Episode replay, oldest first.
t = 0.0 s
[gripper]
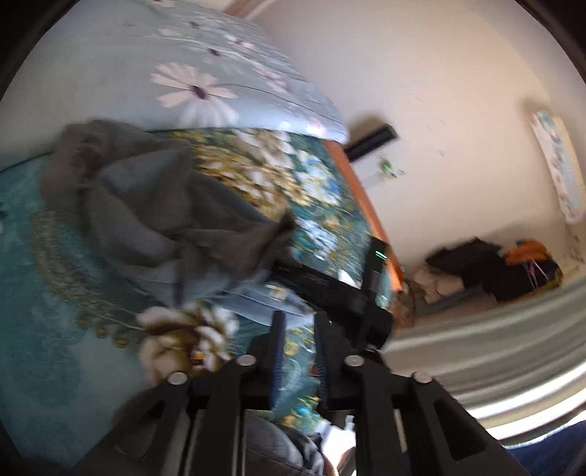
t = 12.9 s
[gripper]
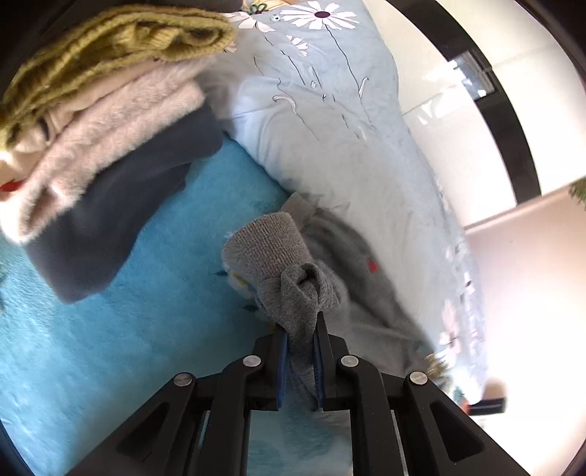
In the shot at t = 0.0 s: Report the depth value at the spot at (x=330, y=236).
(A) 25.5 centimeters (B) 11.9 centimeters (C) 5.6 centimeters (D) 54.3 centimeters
(D)
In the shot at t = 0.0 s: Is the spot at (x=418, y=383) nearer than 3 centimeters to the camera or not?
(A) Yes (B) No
(B)
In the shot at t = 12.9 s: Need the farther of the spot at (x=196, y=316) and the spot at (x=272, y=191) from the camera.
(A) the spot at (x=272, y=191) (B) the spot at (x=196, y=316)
(A)
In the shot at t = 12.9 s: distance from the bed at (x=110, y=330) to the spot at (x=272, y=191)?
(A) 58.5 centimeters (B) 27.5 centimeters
(B)
